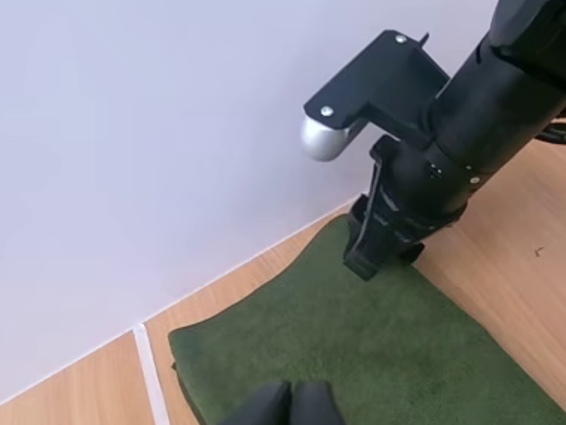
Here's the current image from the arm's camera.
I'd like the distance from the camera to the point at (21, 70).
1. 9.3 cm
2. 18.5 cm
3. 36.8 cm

3

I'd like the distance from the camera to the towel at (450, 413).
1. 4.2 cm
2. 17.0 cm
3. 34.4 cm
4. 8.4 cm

3

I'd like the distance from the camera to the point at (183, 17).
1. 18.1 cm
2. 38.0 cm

2

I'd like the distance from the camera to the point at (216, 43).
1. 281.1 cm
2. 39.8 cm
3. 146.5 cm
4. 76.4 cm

2

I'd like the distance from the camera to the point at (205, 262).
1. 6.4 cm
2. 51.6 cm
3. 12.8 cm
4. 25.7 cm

2

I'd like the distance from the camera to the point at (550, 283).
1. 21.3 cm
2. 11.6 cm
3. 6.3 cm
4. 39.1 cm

4

